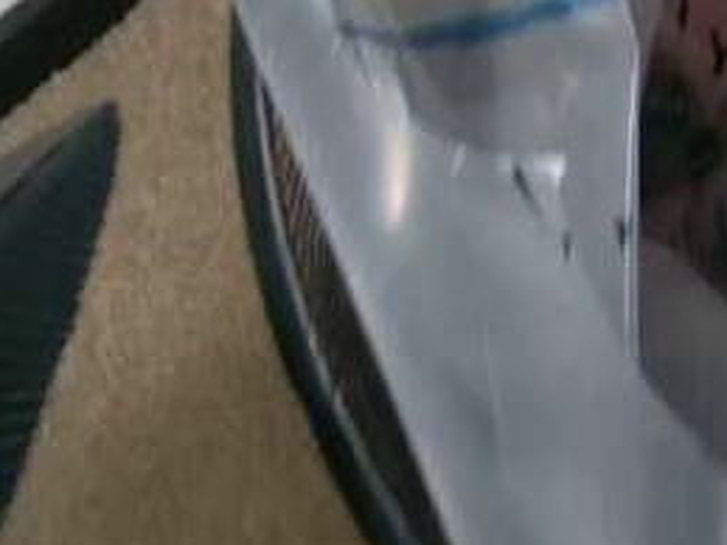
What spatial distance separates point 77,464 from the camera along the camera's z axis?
19.29 inches

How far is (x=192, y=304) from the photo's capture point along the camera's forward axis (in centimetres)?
50.8

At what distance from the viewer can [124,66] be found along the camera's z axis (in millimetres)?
552

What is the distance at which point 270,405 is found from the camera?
487mm

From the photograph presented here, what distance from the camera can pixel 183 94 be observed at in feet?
1.784

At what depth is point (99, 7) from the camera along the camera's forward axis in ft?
1.776

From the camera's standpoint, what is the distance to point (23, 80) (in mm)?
541

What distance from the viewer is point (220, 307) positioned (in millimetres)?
505

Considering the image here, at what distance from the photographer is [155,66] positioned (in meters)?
0.550
